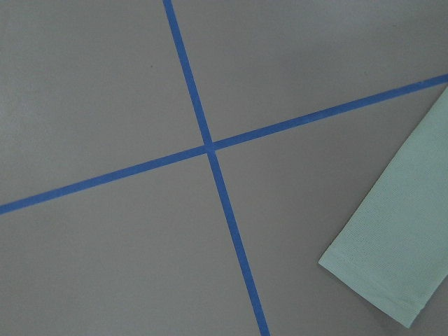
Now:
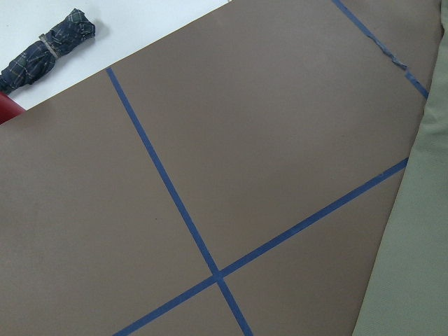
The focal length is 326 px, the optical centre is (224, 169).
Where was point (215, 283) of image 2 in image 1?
[205, 154]
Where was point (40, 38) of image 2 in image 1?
out of view
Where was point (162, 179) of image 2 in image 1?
[169, 22]
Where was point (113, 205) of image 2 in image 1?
[104, 39]
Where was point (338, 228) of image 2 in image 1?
[355, 128]
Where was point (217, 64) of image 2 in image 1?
out of view
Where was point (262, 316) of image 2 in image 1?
[248, 198]
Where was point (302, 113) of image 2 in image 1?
out of view
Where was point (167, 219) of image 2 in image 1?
[166, 71]
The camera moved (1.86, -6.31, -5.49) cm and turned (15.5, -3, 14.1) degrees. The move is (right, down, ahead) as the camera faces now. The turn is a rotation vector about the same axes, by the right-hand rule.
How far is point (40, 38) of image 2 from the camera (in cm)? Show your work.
In image 1: out of view, so can't triangulate
Estimated depth: about 68.5 cm
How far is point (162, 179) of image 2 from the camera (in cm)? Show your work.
In image 1: (169, 22)
Lens distortion: small
Without the rotation = (169, 22) rotated by (-15.5, 3, -14.1) degrees = (169, 133)
Parallax in y = 133 - 179 = -46 px
Pixels from centre = 133 - 169 = -36 px
Depth = (focal length * move down - pixels from centre * move ahead) / parallax = (326 * (-6.31) - (-36) * (-5.49)) / (-46) = (-2057.06 - 197.64) / (-46) = -2254.7 / (-46) = 49.0 cm
